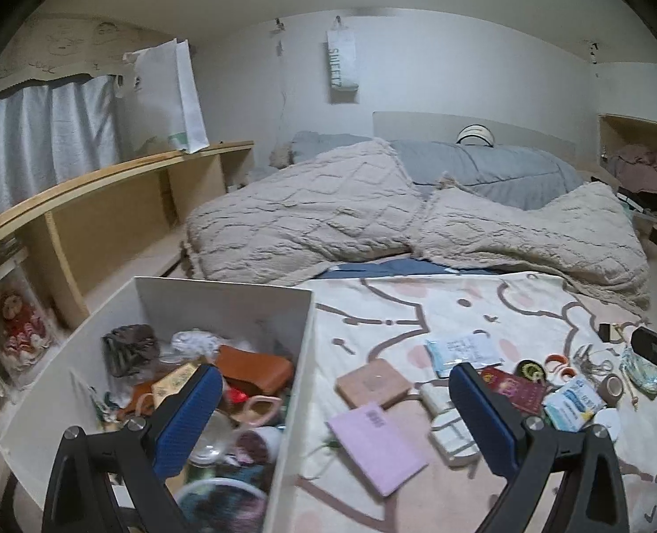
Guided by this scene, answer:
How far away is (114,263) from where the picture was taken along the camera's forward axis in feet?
2.166

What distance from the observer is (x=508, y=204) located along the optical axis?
77.9 centimetres

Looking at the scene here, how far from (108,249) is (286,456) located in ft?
2.769

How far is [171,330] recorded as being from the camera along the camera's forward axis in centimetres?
33.5

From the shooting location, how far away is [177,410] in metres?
0.071

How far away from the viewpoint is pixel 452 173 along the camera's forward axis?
2.672ft

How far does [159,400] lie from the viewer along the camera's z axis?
193 mm

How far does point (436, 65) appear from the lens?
90.8cm

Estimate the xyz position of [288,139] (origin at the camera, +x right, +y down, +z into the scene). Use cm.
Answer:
(-18.4, -58.9, 115.6)

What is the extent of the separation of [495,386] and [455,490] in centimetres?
12.0

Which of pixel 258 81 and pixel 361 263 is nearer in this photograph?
pixel 361 263

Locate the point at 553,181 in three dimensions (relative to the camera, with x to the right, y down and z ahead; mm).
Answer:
(837, -342, 727)

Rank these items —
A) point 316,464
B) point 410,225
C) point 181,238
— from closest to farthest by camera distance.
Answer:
point 316,464 → point 410,225 → point 181,238

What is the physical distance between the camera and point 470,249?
53.3cm

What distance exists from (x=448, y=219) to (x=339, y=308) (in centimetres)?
37.0

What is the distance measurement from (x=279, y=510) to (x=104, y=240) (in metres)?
0.861

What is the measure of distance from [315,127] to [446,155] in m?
0.599

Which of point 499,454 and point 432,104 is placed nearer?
point 499,454

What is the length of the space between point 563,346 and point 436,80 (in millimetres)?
1170

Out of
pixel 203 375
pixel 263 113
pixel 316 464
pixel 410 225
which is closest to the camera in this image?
pixel 203 375

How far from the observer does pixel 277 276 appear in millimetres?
518

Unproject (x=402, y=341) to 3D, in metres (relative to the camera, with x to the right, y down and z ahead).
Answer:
(0.109, 0.109, 0.377)
